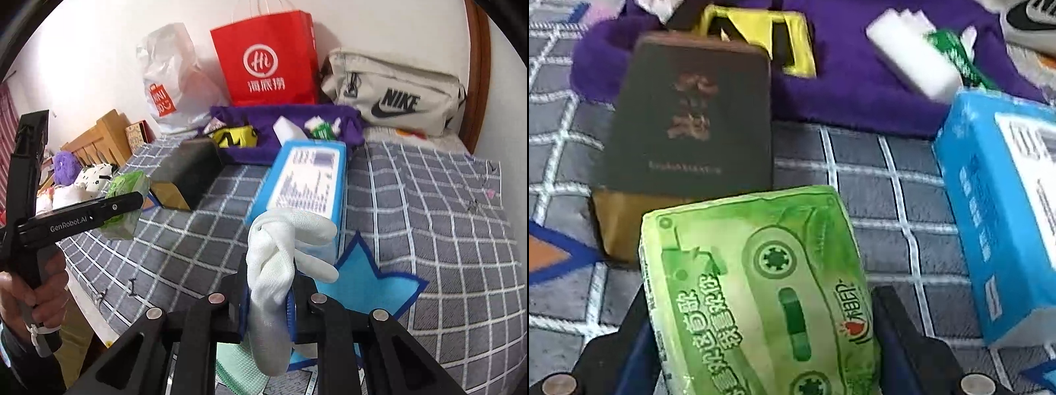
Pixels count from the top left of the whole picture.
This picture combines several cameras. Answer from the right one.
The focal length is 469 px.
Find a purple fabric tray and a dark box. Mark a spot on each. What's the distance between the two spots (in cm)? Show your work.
Purple fabric tray: at (851, 46), depth: about 39.2 cm
Dark box: at (691, 136), depth: about 20.7 cm
Difference across the image: about 14.4 cm
Depth difference = 39.2 - 20.7 = 18.5 cm
Total distance = sqrt(difference across the image^2 + depth difference^2) = sqrt(14.4^2 + 18.5^2) = 23.4 cm
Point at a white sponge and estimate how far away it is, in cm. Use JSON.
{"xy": [905, 57], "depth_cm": 32.1}
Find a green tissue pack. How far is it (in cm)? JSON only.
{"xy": [768, 334], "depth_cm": 9.7}
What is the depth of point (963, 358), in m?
0.221
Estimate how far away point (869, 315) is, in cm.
10.5
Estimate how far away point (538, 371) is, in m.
0.181
